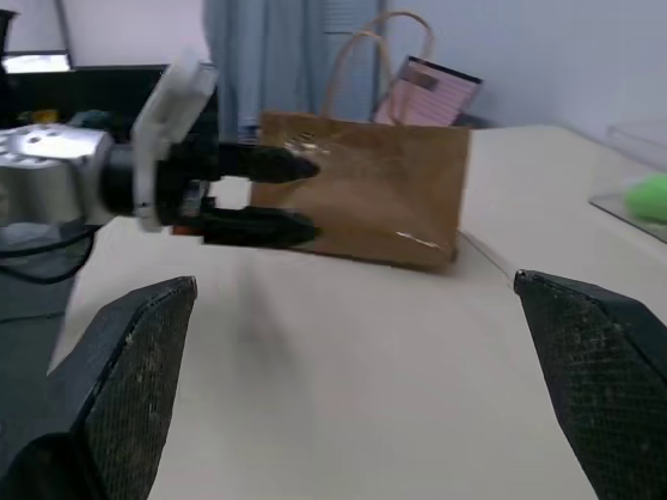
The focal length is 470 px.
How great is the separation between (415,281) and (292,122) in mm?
180

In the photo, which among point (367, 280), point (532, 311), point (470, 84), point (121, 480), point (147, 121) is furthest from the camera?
point (470, 84)

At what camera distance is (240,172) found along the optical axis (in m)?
0.33

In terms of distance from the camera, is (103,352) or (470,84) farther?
(470,84)

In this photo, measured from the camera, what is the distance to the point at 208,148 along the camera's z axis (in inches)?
11.91

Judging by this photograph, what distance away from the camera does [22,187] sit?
265 millimetres

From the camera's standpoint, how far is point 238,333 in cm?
34.7

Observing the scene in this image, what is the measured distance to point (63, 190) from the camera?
27.6 cm

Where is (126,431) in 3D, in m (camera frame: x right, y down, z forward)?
(-0.030, 0.026, 0.066)

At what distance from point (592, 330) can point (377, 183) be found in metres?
0.35

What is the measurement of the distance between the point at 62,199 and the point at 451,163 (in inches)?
11.87

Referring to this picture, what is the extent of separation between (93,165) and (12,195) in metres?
0.05

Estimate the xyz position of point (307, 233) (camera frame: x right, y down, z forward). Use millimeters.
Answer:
(-16, -10, 282)

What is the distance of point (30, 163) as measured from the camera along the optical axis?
263 mm

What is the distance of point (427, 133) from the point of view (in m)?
0.41

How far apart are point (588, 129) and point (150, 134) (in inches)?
30.52

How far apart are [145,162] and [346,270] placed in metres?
0.21

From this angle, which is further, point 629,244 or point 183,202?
point 629,244

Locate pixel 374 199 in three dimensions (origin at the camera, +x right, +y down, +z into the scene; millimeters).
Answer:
(36, -46, 423)

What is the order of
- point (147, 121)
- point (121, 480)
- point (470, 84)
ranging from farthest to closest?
point (470, 84) → point (147, 121) → point (121, 480)

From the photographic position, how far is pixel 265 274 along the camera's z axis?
0.42 metres

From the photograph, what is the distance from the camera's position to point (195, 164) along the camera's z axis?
0.29m

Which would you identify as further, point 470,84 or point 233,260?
point 470,84
